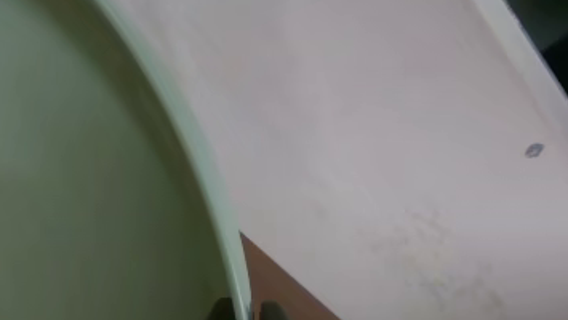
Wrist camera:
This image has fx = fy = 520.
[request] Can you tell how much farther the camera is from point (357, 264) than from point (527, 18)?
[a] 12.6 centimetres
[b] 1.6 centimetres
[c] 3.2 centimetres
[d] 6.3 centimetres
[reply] a
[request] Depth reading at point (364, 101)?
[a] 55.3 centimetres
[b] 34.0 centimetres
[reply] a
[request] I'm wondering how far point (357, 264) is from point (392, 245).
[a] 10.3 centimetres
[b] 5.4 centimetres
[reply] b
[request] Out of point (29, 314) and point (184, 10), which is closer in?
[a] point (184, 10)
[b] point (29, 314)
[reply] b
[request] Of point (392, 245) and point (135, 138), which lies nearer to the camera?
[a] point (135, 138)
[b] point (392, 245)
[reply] a
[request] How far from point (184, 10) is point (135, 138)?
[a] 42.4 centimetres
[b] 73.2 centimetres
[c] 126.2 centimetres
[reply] a
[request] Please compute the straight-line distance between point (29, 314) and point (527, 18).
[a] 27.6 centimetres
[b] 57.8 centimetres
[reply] b
